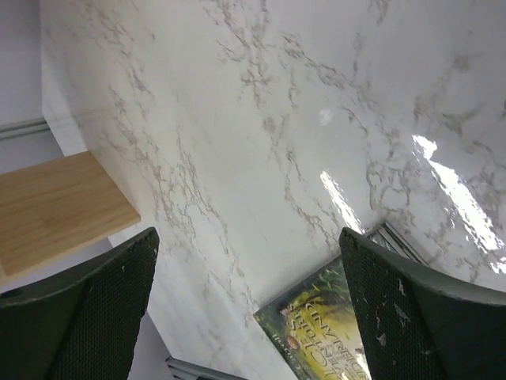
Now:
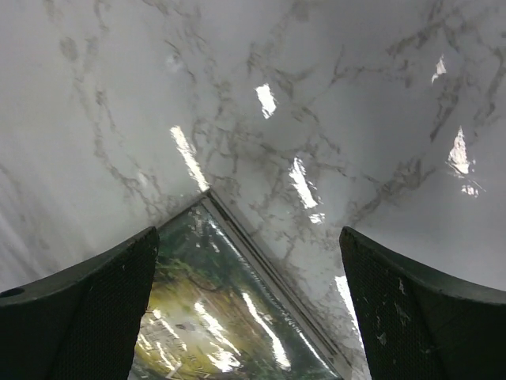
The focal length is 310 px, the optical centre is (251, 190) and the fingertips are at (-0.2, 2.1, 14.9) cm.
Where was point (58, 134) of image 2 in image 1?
[258, 185]
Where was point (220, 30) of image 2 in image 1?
[388, 92]
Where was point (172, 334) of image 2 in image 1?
[352, 358]
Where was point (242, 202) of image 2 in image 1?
[417, 231]
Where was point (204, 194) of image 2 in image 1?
[379, 225]
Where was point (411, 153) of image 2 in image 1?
out of view
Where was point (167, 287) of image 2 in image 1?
[346, 310]
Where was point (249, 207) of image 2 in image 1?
[424, 236]
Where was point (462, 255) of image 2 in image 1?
out of view
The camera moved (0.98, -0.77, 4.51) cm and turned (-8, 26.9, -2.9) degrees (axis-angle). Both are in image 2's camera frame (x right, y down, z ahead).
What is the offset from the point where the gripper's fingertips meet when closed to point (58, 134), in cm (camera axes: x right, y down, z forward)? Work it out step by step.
Match in image 1: (258, 185)
Lens distortion: small
Corrected for the turn = (258, 185) rotated by (8, -26.9, 2.9) degrees = (103, 134)
Parallax in x = 103 - 58 = 45 px
Pixels from centre = 103 - 251 = -148 px
Depth = (focal length * move right - pixels from centre * move ahead) / parallax = (310 * 0.98 - (-148) * 4.51) / 45 = (303.8 - (-667.48)) / 45 = 971.28 / 45 = 21.6 cm
Right of the camera ≈ -13.6 cm
Down from the camera ≈ -4.0 cm
From the fingertips = (right, down, depth) - fingertips = (-13.6, -4.0, 21.6) - (-0.2, 2.1, 14.9) = (-13.4, -6.1, 6.7) cm
Is that point where the fingertips would close? no
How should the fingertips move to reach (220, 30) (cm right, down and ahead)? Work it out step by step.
Match in image 1: (388, 92)
Lens distortion: small
Corrected for the turn = (388, 92) rotated by (8, -26.9, 2.9) degrees = (243, 56)
Parallax in y = 56 - 30 = 26 px
Pixels from centre = 56 - 190 = -134 px
Depth = (focal length * move down - pixels from centre * move ahead) / parallax = (310 * (-0.77) - (-134) * 4.51) / 26 = (-238.7 - (-604.34)) / 26 = 365.64 / 26 = 14.1 cm
Right of the camera = (x - centre x) * depth / focal length = (220 - 251) * 14.1 / 310 = -1.4 cm
Down from the camera = (y - centre y) * depth / focal length = (30 - 190) * 14.1 / 310 = -7.3 cm
From the fingertips = (right, down, depth) - fingertips = (-1.4, -7.3, 14.1) - (-0.2, 2.1, 14.9) = (-1.2, -9.4, -0.8) cm
Is that point where the fingertips would close? no
